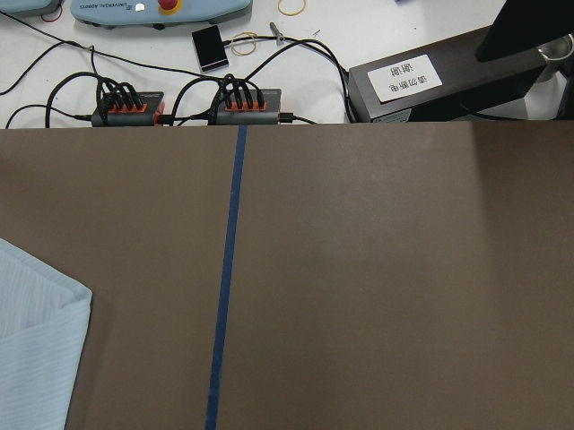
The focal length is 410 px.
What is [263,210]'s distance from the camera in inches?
17.30

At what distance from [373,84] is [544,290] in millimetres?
299

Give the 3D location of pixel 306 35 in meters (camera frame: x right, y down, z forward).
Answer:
(0.028, -0.276, 0.640)

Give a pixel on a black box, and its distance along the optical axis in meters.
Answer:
(421, 80), 0.512 meters

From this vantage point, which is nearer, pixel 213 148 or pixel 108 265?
pixel 108 265

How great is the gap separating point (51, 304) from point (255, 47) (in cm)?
45.2

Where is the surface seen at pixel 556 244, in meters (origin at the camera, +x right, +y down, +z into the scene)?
(0.258, 0.029, 0.398)

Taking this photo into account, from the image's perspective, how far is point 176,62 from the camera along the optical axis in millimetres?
646

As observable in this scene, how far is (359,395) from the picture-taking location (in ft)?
1.219

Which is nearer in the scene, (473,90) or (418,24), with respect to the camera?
(473,90)

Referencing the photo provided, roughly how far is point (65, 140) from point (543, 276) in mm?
537

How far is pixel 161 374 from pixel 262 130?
27.4 centimetres

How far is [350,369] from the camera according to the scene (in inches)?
14.93

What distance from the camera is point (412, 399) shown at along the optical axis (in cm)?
36.6

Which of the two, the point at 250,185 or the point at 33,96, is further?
the point at 33,96

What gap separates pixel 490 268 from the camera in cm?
39.7

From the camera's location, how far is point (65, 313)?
0.409 metres

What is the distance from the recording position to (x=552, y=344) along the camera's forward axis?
370mm
